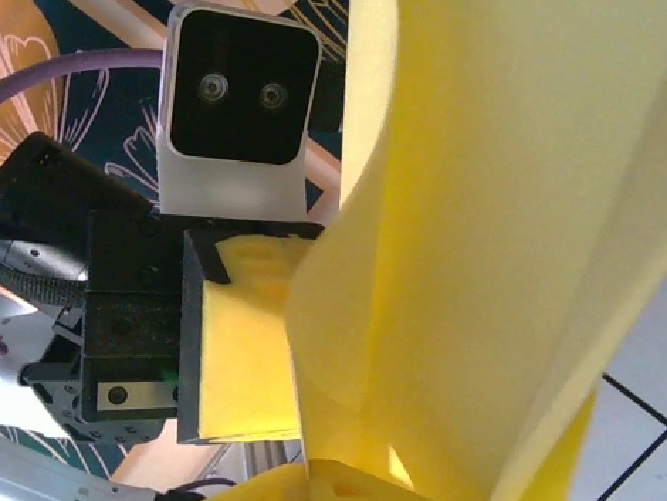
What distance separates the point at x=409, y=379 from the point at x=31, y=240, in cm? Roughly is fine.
17 cm.
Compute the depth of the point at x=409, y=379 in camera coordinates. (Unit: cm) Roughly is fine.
11 cm.
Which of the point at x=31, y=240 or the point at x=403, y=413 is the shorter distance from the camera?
The point at x=403, y=413.
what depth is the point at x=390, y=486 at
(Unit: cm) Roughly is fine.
8 cm.
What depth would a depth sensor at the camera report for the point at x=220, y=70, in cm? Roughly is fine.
16 cm.
